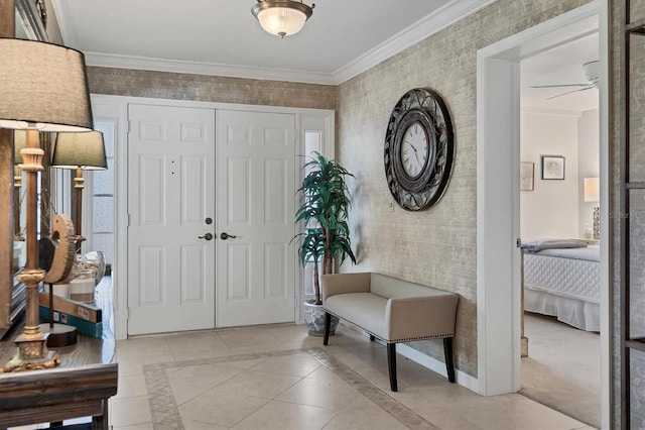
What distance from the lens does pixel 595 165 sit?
7680 millimetres

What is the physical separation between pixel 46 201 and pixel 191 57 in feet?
8.85

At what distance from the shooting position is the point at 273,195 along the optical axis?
5.54 meters

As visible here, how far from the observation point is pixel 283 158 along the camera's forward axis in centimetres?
556

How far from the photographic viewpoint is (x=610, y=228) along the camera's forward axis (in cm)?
254

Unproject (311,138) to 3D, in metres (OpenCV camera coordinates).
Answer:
(-0.12, -0.84, 5.74)

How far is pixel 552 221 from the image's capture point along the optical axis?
7.65 m

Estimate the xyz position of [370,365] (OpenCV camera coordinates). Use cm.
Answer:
(38, 119, 411)

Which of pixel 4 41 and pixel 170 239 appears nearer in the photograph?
pixel 4 41

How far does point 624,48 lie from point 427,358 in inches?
104

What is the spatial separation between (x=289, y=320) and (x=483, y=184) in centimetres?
291

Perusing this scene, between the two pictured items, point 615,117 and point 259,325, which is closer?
point 615,117

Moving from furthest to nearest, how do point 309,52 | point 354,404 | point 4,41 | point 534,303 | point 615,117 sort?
point 534,303 > point 309,52 > point 354,404 > point 615,117 > point 4,41

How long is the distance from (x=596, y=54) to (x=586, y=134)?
3115 millimetres

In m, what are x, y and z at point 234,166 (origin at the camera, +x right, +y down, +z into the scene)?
(-0.91, -0.51, 5.39)

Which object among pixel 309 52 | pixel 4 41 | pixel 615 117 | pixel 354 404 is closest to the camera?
pixel 4 41

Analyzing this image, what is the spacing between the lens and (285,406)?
3285mm

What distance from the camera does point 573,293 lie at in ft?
17.7

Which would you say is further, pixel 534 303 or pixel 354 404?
pixel 534 303

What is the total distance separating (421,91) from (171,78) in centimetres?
257

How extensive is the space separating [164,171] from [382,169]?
2142 millimetres

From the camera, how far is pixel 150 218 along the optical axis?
5.12m

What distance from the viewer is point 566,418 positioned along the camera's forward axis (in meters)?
3.10
